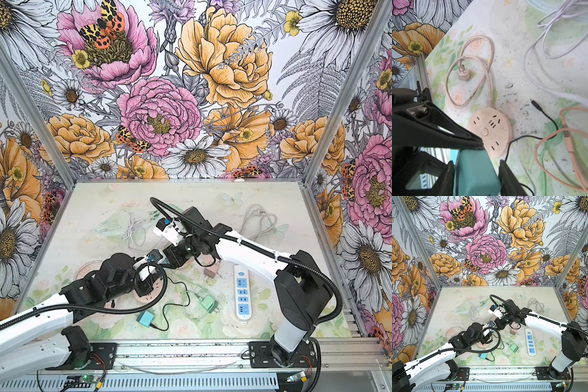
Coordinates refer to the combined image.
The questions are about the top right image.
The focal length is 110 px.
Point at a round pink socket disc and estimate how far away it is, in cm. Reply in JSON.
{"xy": [489, 132], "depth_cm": 22.8}
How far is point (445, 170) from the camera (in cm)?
8.1
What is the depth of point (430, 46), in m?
0.537
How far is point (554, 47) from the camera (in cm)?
22.3
